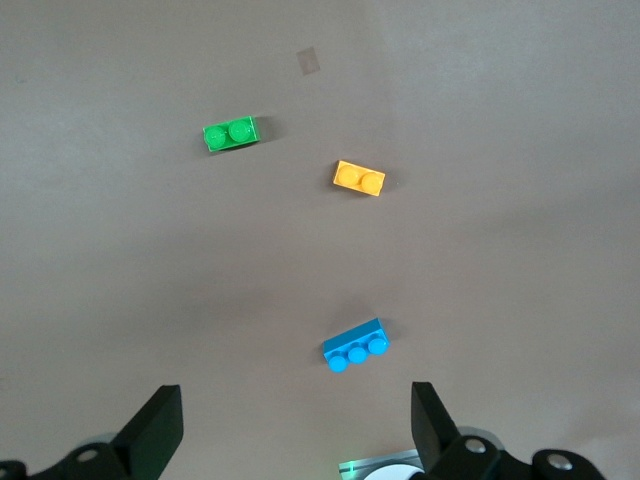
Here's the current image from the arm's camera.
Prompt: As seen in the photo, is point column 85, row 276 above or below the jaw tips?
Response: above

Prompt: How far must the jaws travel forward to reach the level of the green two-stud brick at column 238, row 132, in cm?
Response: 32.2 centimeters

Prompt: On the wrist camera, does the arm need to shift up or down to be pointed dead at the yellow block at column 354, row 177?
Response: up

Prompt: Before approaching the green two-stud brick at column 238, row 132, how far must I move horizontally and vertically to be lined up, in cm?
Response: 9.3 centimeters left and 17.1 centimeters up

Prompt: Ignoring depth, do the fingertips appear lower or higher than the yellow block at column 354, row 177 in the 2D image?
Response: lower

